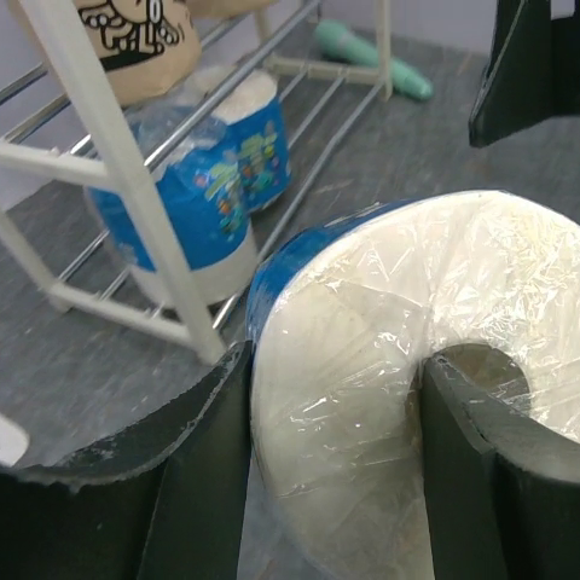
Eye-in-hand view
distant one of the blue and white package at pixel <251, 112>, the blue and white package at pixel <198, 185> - the blue and white package at pixel <251, 112>
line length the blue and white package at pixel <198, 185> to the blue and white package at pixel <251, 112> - 12.1 cm
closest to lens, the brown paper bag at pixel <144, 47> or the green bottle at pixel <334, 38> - the brown paper bag
